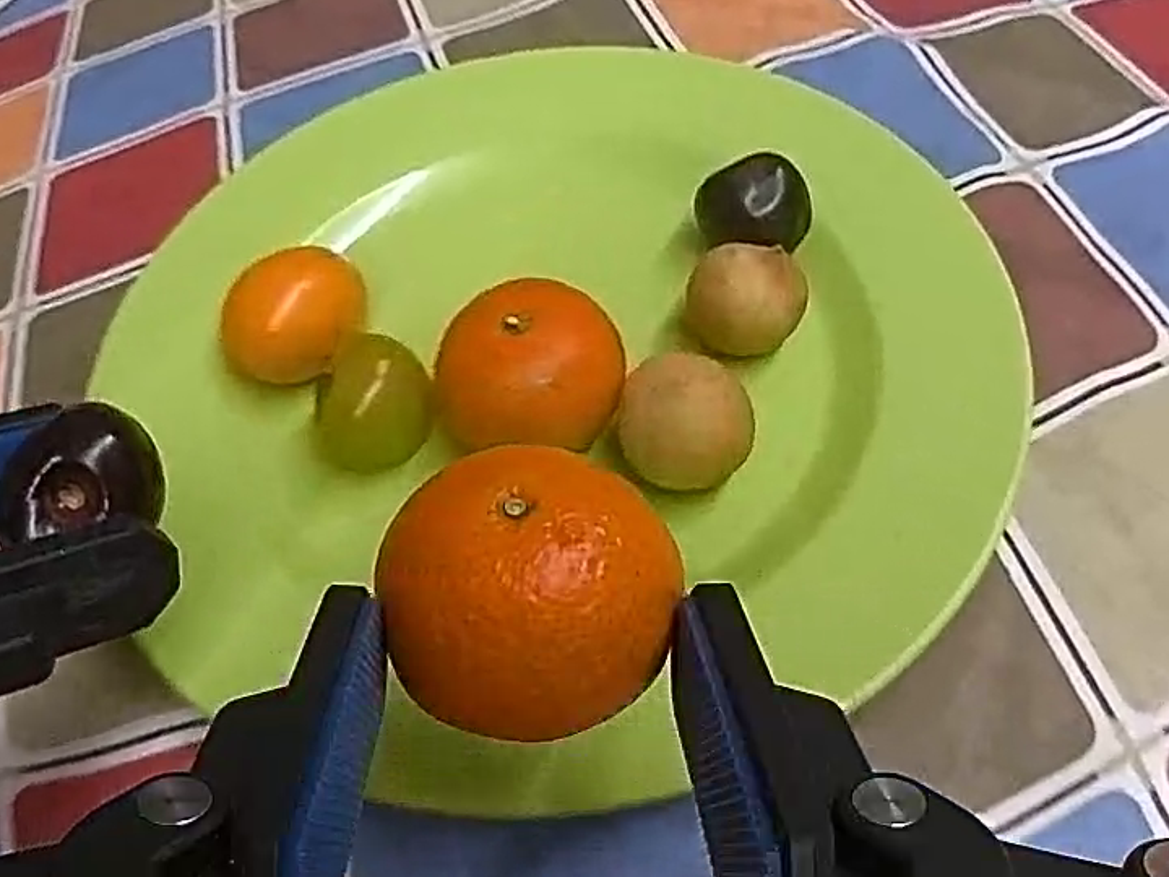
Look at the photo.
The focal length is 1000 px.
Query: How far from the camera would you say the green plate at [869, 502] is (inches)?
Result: 7.4 in
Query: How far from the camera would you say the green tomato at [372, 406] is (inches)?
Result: 8.2 in
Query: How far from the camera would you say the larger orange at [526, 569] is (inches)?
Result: 4.4 in
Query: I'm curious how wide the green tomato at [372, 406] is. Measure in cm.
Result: 2.5 cm
